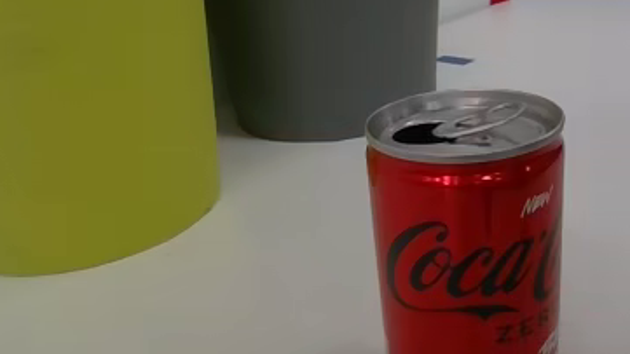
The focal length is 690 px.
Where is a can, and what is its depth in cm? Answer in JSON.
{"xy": [466, 288], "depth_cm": 17.5}
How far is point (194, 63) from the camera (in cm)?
36.8
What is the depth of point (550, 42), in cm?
65.2
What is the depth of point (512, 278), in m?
0.174
